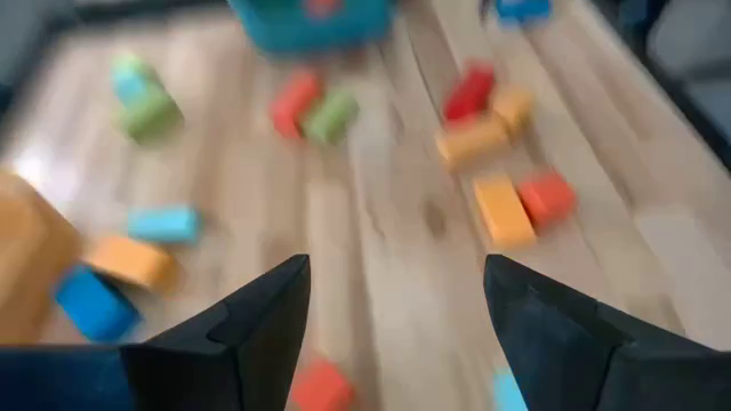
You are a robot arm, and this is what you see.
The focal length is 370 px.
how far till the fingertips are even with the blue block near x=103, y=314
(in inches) ~5.1 inches
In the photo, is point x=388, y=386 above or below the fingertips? below
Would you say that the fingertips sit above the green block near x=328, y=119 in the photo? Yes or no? no
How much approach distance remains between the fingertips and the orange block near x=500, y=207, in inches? ~7.3 inches
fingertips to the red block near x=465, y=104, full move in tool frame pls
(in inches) 3.1 inches right, 1.2 inches up and 10.3 inches forward
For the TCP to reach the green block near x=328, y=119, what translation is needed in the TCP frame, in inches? 2.0 inches left, 0.5 inches up and 11.3 inches forward
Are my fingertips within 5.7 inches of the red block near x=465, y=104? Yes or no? no
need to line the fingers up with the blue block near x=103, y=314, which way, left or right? left
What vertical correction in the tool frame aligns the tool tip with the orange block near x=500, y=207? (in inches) 1.8 inches down
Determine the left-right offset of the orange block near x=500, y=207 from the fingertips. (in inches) 3.8 inches right
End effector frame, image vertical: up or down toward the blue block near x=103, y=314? down
